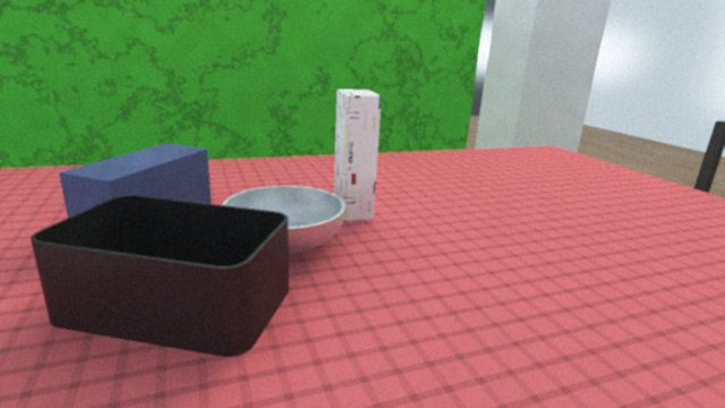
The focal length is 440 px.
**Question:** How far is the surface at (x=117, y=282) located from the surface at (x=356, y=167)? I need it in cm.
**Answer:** 22.2

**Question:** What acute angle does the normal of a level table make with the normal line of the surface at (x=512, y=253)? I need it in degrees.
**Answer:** 0

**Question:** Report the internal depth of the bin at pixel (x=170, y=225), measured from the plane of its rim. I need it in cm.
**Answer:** 5.1

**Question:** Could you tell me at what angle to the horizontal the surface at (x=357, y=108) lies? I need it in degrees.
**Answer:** 90

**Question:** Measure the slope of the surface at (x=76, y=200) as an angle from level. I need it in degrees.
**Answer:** 90

